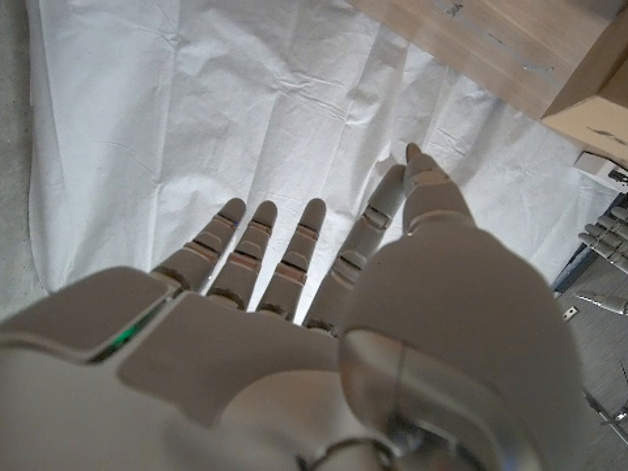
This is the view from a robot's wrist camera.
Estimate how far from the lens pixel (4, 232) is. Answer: 65.0 cm
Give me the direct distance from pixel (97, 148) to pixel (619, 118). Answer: 83.4 cm
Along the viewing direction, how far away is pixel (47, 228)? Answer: 70.9 cm
